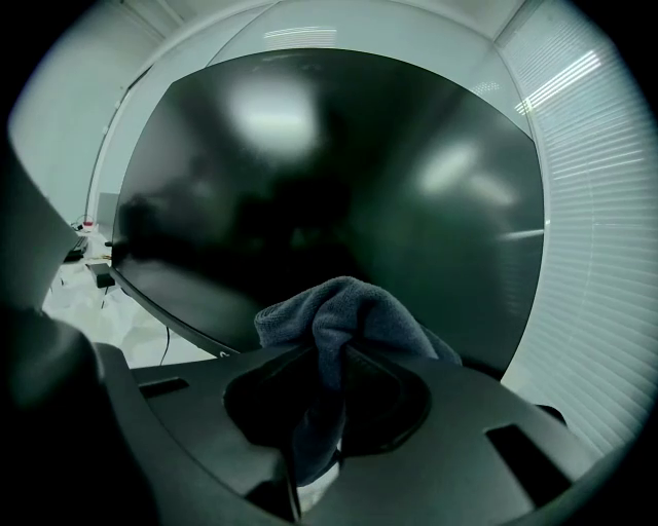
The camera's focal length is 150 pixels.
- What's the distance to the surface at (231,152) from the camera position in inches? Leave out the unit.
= 4.3
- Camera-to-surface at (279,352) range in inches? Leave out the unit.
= 2.9
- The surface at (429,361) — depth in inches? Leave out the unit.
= 2.4
